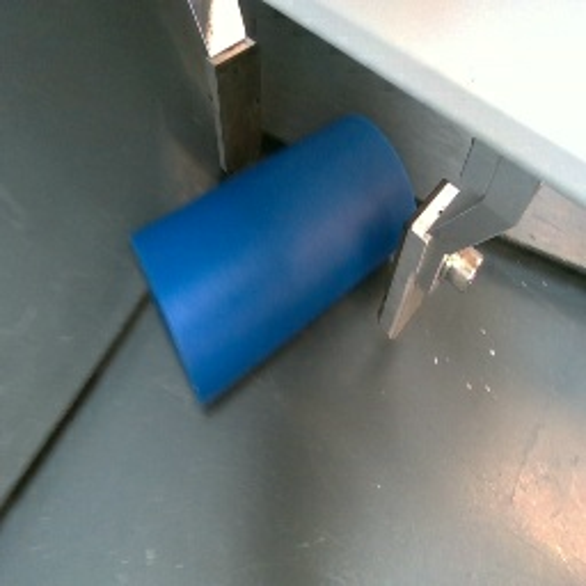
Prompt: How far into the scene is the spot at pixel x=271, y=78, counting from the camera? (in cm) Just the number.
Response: 18.2

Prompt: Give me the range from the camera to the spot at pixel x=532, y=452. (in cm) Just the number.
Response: 12.5

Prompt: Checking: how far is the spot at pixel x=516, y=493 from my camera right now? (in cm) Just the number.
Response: 11.9

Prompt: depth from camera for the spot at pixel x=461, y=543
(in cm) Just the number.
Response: 11.1

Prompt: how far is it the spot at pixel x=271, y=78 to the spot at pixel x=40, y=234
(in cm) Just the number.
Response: 12.0

